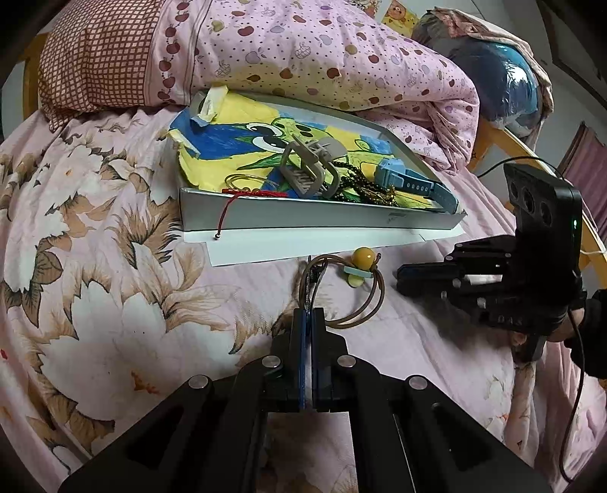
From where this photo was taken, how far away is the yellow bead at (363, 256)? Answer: 16.5 centimetres
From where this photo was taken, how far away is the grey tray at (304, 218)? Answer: 17.6 centimetres
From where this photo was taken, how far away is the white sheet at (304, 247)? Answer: 17.3 centimetres
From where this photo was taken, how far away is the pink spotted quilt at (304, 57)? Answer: 23.1 centimetres
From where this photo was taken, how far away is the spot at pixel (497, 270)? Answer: 16.0 centimetres
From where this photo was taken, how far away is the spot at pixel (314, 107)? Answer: 33.2 centimetres
